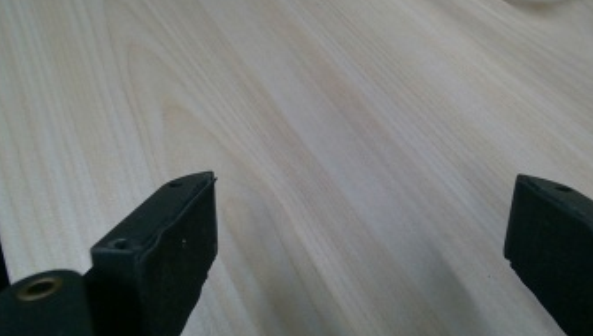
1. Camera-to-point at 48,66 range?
I'd estimate 0.177 meters.
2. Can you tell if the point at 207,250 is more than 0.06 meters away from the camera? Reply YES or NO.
YES
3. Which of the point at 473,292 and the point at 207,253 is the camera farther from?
The point at 473,292.
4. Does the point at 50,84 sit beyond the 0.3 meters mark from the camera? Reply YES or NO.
NO
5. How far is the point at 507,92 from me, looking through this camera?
Roughly 0.149 meters from the viewpoint.
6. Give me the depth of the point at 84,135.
0.156 meters.
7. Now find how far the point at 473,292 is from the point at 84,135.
I'd say 0.152 meters.
